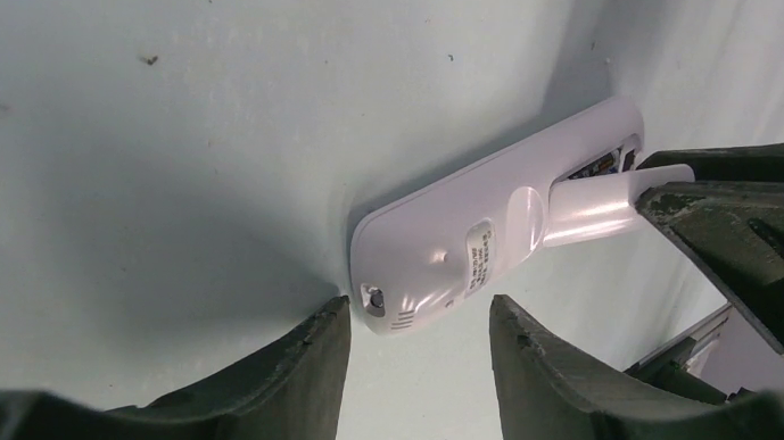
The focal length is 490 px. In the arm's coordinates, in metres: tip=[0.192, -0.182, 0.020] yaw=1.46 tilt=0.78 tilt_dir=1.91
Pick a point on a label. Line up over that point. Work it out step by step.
Label: pixel (479, 238)
Where the gripper would land: (416, 307)
Offset right in the picture: about 0.021 m
Offset up in the picture: about 0.018 m
Picture right, in the arm's axes = (cos(yaw), sin(yaw)) = (cos(1.46), sin(1.46)) = (0.111, 0.994)
Picture up, in the arm's axes = (-sin(yaw), cos(yaw)) = (-0.994, 0.111)
Move = offset right * picture right + offset up * picture up = 0.021 * (0.111, 0.994) + 0.018 * (-0.994, 0.111) = (-0.016, 0.023) m
New position = tip + move = (0.192, -0.182) + (-0.016, 0.023) = (0.176, -0.159) m
Distance to move = sqrt((-0.016)^2 + 0.023^2) = 0.028 m
Lined up before moving (within 0.02 m)? 0.028 >= 0.02, so no
